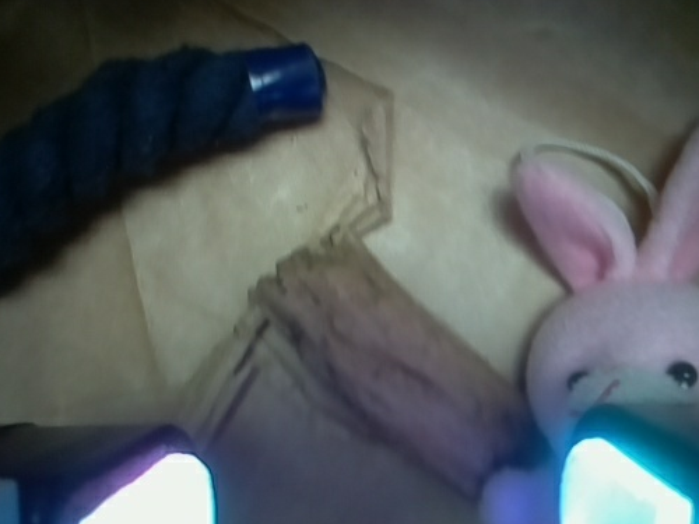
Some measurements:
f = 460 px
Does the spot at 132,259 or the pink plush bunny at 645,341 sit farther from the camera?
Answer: spot at 132,259
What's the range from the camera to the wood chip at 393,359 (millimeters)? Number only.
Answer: 84
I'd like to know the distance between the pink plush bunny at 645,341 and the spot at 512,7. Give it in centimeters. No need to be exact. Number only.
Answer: 7
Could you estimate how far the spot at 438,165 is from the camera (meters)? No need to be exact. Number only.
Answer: 0.09
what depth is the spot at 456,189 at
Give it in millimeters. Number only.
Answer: 93
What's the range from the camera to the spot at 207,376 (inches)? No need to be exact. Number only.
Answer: 4
